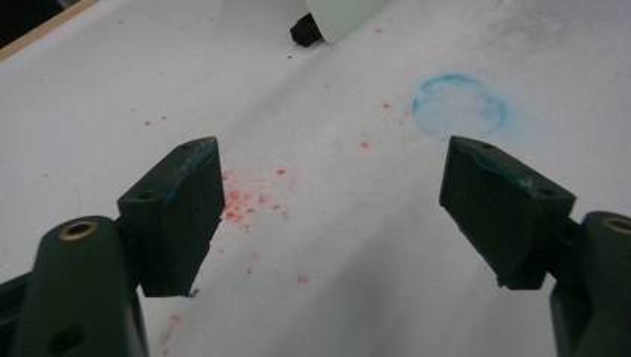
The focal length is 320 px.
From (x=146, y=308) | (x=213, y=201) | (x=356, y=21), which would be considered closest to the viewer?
(x=213, y=201)

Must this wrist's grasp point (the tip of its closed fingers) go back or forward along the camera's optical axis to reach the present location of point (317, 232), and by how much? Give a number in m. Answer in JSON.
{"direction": "forward", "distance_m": 0.041}

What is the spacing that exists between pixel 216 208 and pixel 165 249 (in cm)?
3.1

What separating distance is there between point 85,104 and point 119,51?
66mm

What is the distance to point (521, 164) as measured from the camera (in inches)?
3.33

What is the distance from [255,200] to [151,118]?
112mm

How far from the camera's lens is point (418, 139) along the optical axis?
16.5 cm

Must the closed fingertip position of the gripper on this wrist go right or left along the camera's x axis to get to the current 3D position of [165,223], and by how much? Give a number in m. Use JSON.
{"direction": "left", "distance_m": 0.039}

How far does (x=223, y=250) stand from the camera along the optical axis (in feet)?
0.504

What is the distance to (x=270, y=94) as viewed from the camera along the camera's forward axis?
0.685 feet

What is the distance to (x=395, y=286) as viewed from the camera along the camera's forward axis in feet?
0.423

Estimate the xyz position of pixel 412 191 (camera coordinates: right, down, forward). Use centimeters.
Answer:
(4.5, 0.6, 15.0)

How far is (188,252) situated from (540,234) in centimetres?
8.6

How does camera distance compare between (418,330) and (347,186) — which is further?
(347,186)

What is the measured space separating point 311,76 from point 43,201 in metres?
0.184

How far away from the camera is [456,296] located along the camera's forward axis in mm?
122

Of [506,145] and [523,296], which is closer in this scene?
[523,296]

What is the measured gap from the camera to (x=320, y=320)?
0.128 metres

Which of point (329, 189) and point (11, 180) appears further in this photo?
point (11, 180)

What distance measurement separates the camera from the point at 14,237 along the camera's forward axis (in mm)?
186

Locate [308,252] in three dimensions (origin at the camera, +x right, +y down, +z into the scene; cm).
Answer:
(-0.3, 3.3, 14.5)

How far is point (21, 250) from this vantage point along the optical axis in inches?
7.08

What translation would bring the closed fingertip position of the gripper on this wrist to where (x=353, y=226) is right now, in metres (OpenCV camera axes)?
(0.012, 0.026, 0.039)

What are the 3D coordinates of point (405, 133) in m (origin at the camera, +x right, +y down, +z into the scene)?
(0.047, -0.024, 0.169)

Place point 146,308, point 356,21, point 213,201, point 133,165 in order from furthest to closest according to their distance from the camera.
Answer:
point 356,21, point 133,165, point 146,308, point 213,201

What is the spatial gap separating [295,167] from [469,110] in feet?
0.315

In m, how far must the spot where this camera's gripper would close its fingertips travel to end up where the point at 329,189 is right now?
0.053
